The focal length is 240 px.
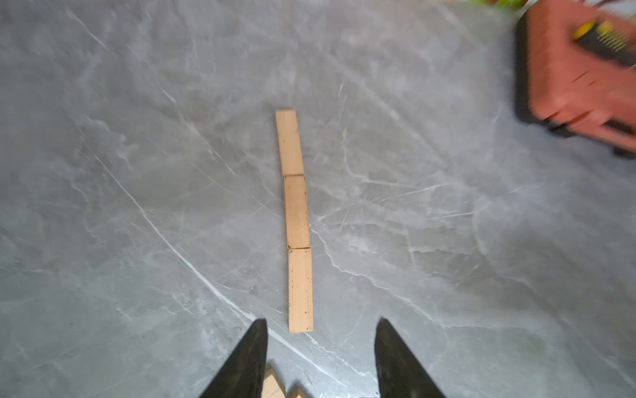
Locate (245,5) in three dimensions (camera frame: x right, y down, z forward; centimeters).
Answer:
(-9.7, -24.4, 32.2)

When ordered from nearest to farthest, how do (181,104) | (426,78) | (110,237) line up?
(110,237), (181,104), (426,78)

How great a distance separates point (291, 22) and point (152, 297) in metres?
0.35

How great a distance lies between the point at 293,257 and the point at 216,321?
0.10m

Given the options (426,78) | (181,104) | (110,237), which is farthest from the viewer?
(426,78)

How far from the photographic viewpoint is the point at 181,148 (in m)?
0.27

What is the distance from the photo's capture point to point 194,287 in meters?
0.24

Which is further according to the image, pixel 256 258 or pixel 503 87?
pixel 503 87

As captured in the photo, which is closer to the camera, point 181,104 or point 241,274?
point 241,274

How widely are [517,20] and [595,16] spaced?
9.6 cm

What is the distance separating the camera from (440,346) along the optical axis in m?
0.27

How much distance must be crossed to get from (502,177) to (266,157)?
12.71 inches

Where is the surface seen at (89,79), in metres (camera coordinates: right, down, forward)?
(-0.255, -0.125, 0.268)

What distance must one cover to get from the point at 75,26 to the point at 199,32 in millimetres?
135

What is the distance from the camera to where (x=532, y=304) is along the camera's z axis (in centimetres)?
29.8

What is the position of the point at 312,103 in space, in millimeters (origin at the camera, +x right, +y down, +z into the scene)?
(-7, -115, 307)

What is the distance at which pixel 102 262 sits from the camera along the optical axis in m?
0.23

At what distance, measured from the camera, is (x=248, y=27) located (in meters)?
0.32

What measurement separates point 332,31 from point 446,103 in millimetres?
189

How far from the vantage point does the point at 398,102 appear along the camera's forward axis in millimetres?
329

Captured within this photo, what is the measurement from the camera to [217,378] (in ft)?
0.22

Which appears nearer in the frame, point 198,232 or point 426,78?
point 198,232

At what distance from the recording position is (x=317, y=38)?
33.0 centimetres
